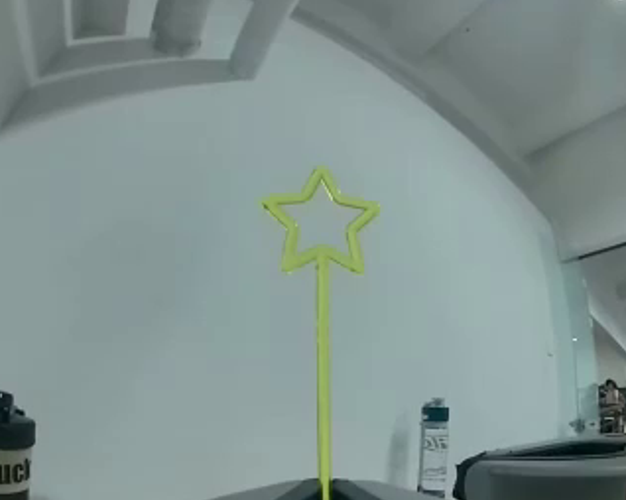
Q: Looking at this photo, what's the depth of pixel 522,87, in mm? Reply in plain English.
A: Along the camera's viewing axis, pixel 522,87 is 2193 millimeters out.
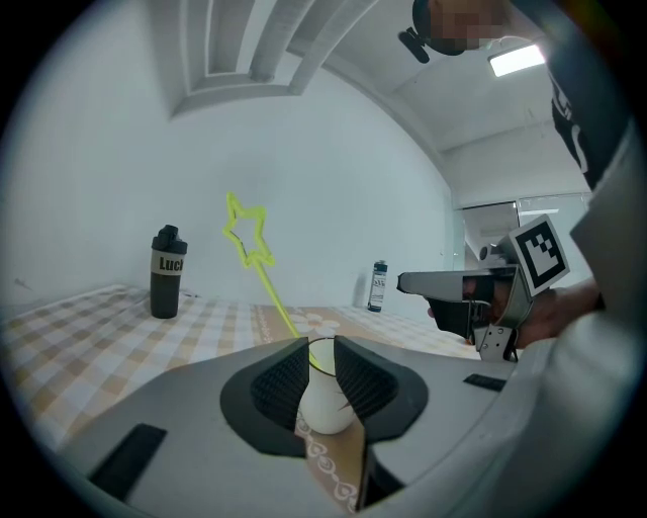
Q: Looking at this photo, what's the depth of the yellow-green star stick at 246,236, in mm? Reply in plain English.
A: Along the camera's viewing axis, the yellow-green star stick at 246,236 is 534 millimeters out.
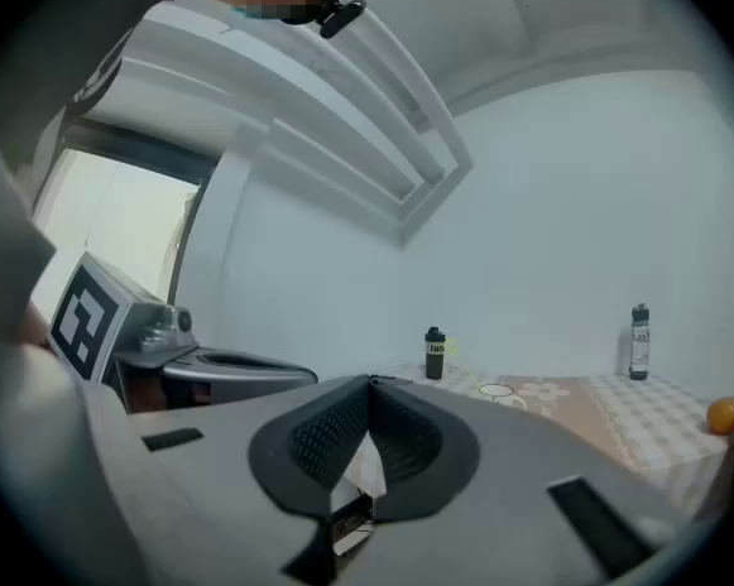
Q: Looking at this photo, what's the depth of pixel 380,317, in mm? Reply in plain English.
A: Along the camera's viewing axis, pixel 380,317 is 1003 millimeters out.
